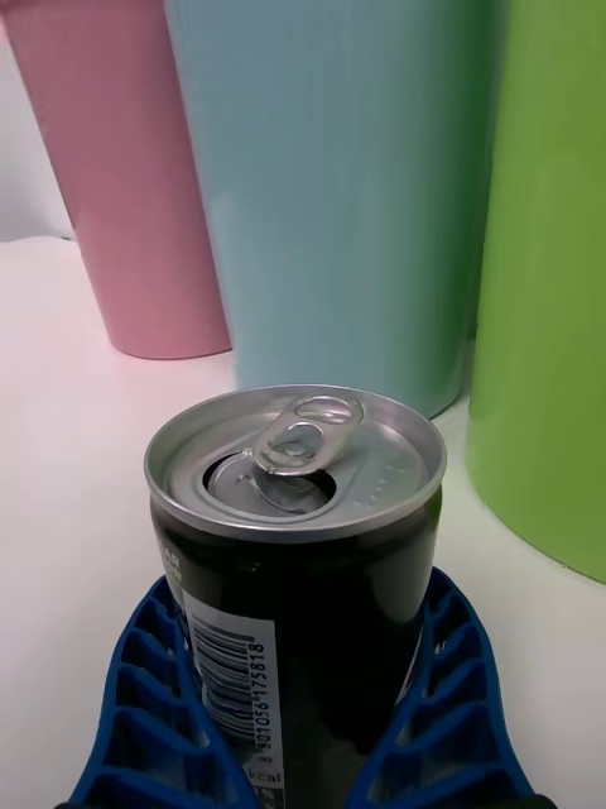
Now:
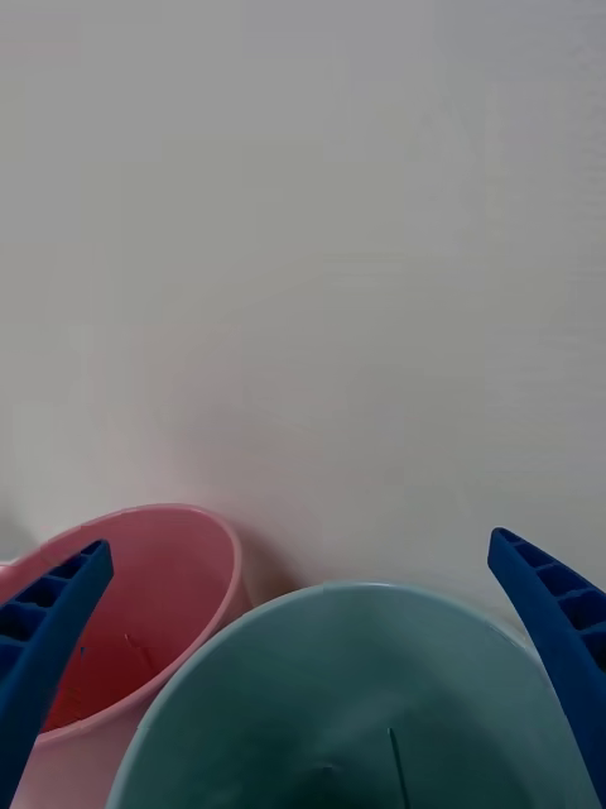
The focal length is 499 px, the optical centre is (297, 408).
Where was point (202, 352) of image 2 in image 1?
out of view
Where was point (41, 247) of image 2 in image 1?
out of view
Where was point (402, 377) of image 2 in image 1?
out of view
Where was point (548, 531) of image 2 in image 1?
out of view
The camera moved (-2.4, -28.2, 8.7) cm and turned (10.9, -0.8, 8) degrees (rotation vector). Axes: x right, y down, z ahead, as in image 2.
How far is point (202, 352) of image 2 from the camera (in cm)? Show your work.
Same point in image 1: out of view, so can't triangulate
Depth ≈ 27.7 cm
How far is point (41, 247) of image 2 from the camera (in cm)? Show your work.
Same point in image 1: out of view, so can't triangulate
Depth ≈ 33.8 cm
